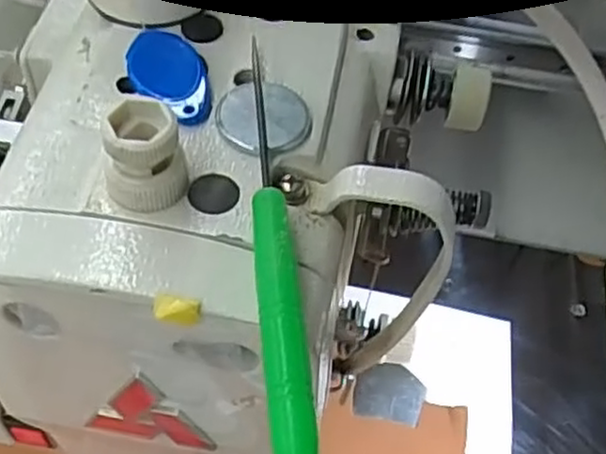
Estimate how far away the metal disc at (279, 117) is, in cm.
19.0
